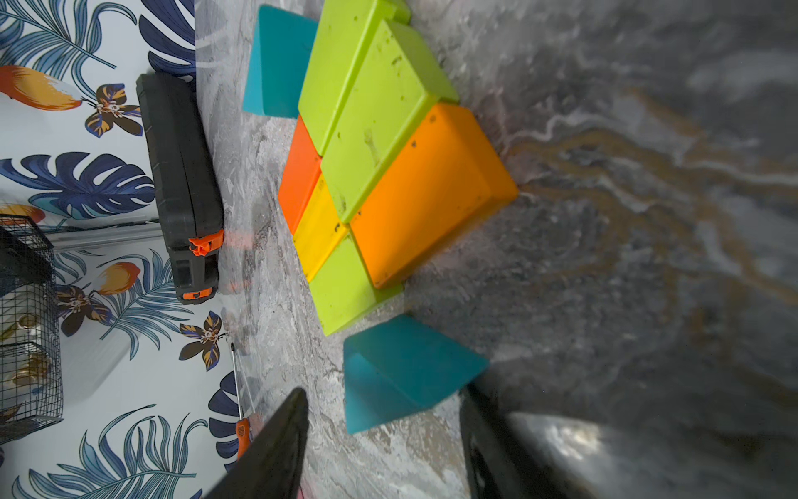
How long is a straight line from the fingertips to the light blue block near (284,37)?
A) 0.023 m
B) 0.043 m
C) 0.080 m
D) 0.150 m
D)
